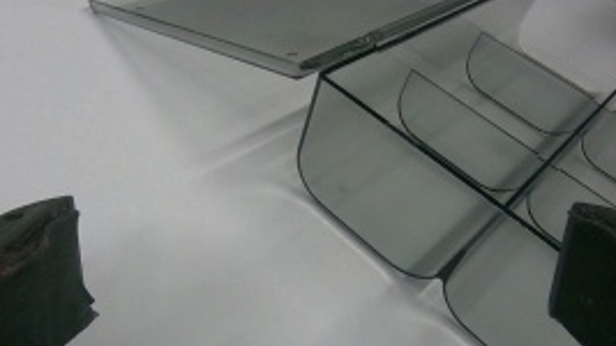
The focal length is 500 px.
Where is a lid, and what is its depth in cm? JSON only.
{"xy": [296, 10], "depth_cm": 25.6}
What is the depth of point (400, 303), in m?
0.153
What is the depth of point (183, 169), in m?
0.171
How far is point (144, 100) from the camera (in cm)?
19.0
